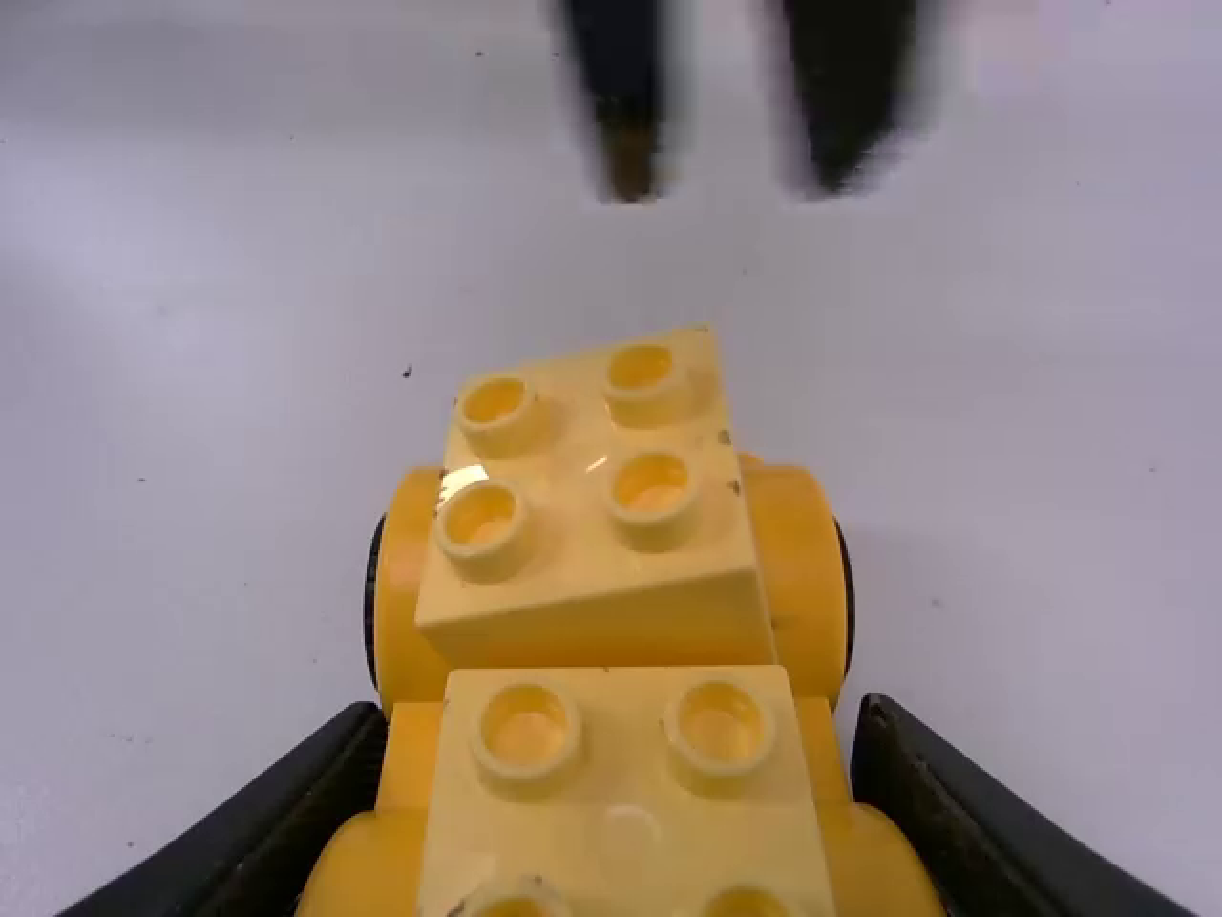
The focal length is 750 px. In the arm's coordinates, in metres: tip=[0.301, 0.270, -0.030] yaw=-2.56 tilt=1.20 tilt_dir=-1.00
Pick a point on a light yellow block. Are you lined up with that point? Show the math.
Light yellow block: pixel (600, 791)
Going straight down, the gripper lands at: (618, 741)
Gap right in the image ≈ -0.002 m
Gap up in the image ≈ -0.016 m
Image right, in the arm's axes = (cos(yaw), sin(yaw)) = (cos(-2.56), sin(-2.56)) = (-0.836, -0.549)
Image up, in the arm's axes = (-sin(yaw), cos(yaw)) = (0.549, -0.836)
Move = gap right × image right + gap up × image up = -0.002 × (-0.836, -0.549) + (-0.016) × (0.549, -0.836) = (-0.007, 0.014) m
Goal = tip + move = (0.301, 0.270) + (-0.007, 0.014) = (0.294, 0.284) m
Distance to move = √((-0.007)² + 0.014²) = 0.016 m
Lined up (within 0.02 m)? 0.016 < 0.02, so yes
